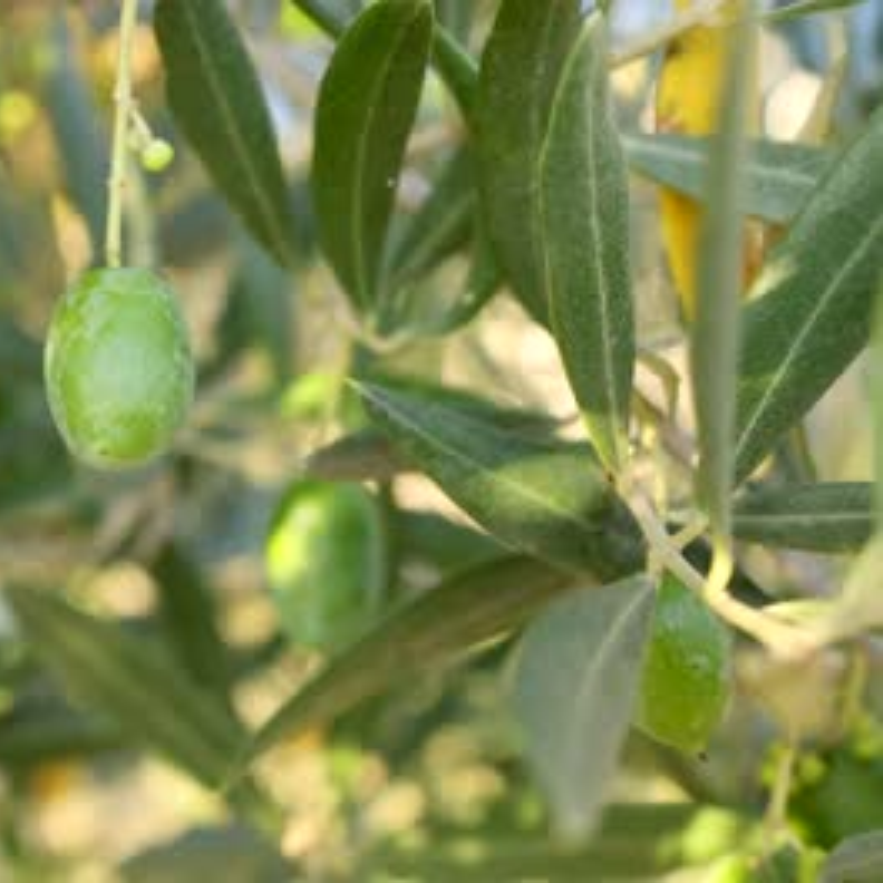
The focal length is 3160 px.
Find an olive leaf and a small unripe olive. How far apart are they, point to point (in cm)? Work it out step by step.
Olive leaf: at (416, 643), depth ~ 37.4 cm
Small unripe olive: at (118, 366), depth ~ 35.1 cm
Difference in the image plane ~ 4.8 cm
Depth difference = 37.4 - 35.1 = 2.3 cm
Distance = sqrt(difference in the image plane**2 + depth difference**2) = sqrt(4.8**2 + 2.3**2) = 5.3 cm
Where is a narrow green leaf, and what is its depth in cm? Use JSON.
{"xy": [590, 245], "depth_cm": 34.5}
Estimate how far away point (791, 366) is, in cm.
34.9
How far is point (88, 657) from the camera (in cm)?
49.5
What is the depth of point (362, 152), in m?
0.390
